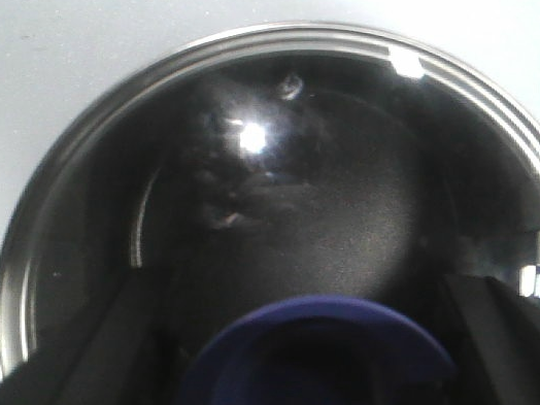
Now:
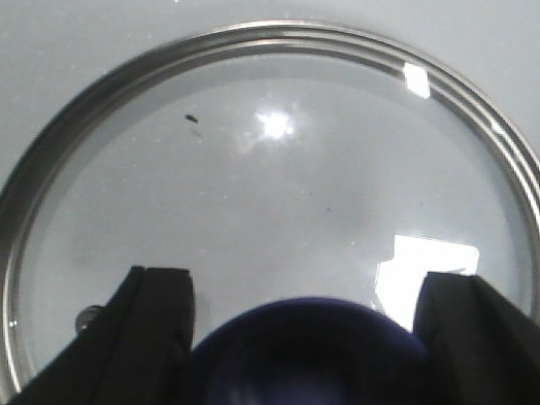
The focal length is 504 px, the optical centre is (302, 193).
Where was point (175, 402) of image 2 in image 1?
on the gripper
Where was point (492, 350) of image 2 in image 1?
on the gripper
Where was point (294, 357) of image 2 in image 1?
moved
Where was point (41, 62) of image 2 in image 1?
out of view
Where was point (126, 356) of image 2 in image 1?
on the gripper
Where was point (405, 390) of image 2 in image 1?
on the gripper
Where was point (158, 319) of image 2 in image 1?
on the gripper
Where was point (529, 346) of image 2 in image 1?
on the gripper
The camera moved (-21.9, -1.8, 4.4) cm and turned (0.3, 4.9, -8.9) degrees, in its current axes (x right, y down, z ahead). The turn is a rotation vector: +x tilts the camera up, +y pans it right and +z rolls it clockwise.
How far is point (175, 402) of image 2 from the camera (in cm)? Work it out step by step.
Match in image 1: it moves with the camera, so can't triangulate
Depth ≈ 9.1 cm
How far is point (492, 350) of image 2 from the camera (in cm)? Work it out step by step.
Match in image 1: it moves with the camera, so can't triangulate
Depth ≈ 8.8 cm
